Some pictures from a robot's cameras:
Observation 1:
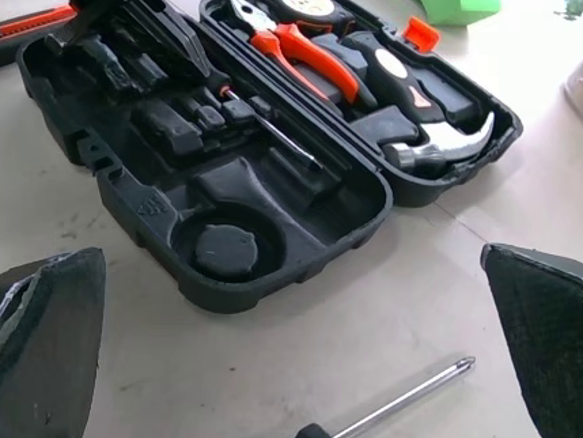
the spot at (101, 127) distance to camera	32 cm
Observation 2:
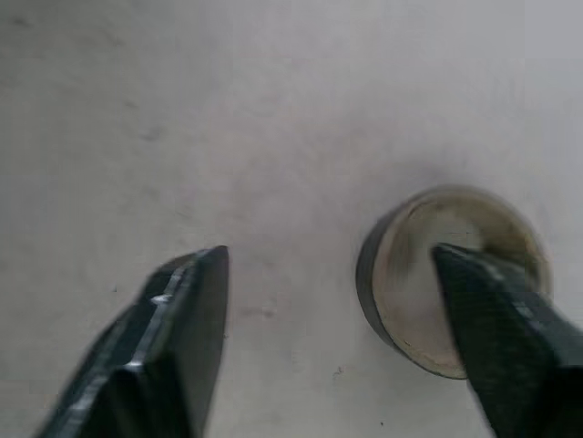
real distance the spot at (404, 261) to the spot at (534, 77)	9 cm
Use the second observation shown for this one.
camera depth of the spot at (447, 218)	12 cm
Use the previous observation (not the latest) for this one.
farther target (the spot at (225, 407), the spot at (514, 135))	the spot at (514, 135)
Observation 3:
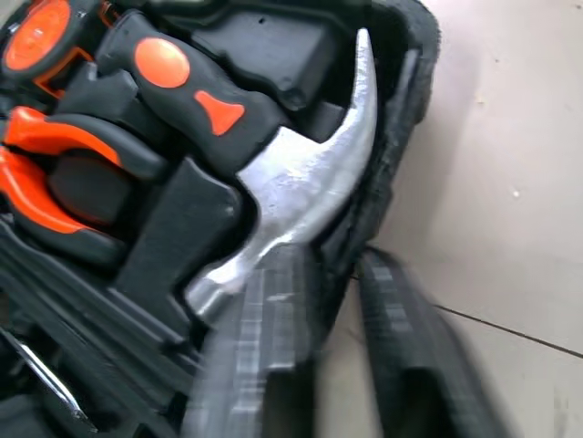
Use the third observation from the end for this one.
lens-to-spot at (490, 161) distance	37 cm
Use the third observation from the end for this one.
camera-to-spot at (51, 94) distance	31 cm
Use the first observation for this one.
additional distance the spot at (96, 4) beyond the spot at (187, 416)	9 cm
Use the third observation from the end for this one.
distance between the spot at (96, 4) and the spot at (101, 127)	8 cm
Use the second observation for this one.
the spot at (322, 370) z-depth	12 cm
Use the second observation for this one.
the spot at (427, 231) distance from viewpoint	12 cm
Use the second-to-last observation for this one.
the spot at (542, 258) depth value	11 cm
